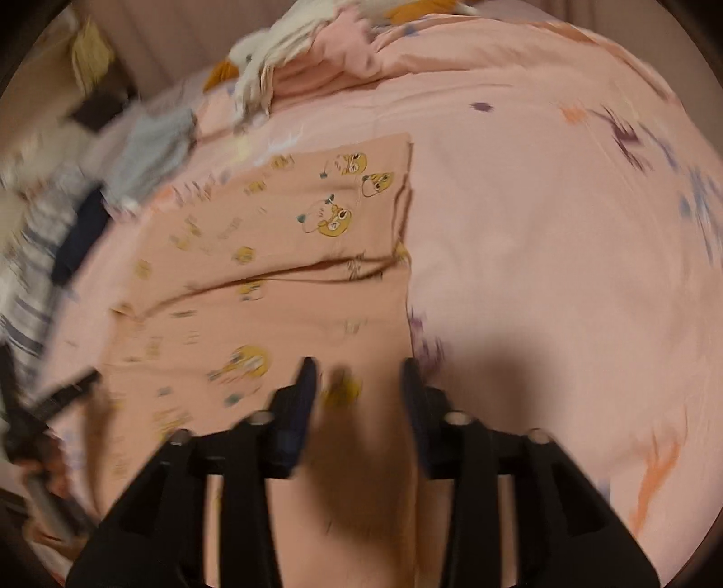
Distance from the point at (186, 101) to the point at (175, 166), in centimetres? Roughly is fine. Return JSON.
Answer: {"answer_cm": 56}
Distance from the point at (426, 239) to the point at (177, 490), in centimetres? Roughly is fine. Return JSON.
Answer: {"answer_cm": 18}
Distance from the point at (310, 170) to the point at (209, 138), in centimetres? Roughly is fine. Return JSON.
Answer: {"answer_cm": 37}
Which object lies further away from the lens, the point at (177, 490) or the point at (186, 101)? Return JSON.
Answer: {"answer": "point at (186, 101)"}
How far away from the viewer does the point at (426, 239) sit, in centimetres? Roughly is fine. Return JSON.
Answer: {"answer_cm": 18}
